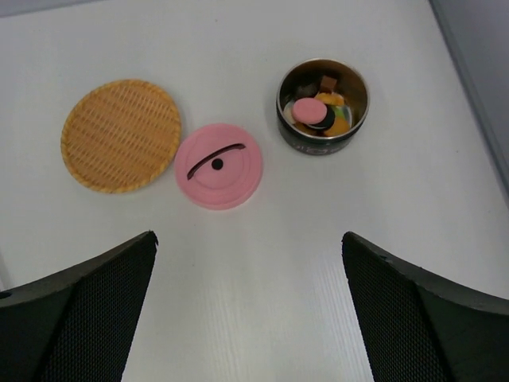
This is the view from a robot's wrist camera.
What left-right shift would put the TCP in line with the pink cookie seen at x=308, y=111? Report lengths in centimeters. Roughly is fine. Tell me briefly.
Approximately 7 centimetres right.
How far is the pink cookie seen at x=308, y=111 in front of your fingers, counting only the gripper's forward direction? Report lengths in centimeters. Roughly is fine. Tell me briefly.
Looks like 26 centimetres.
